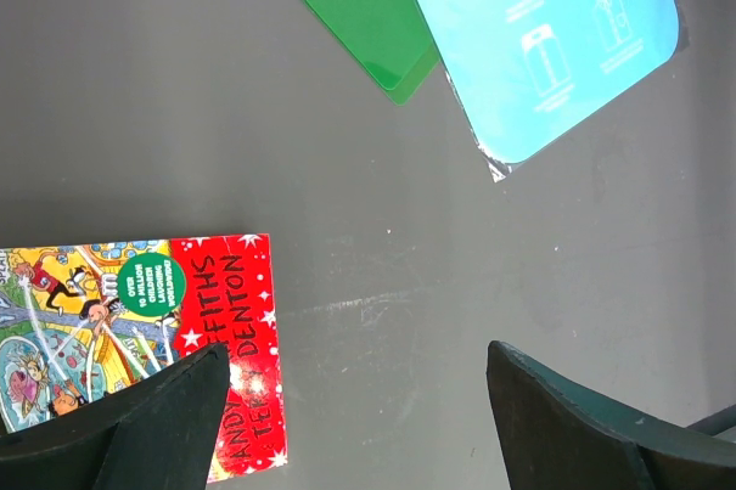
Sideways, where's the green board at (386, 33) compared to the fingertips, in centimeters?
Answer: Right 1.8 cm
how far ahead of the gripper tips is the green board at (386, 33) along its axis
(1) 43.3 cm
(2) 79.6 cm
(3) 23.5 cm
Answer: 3
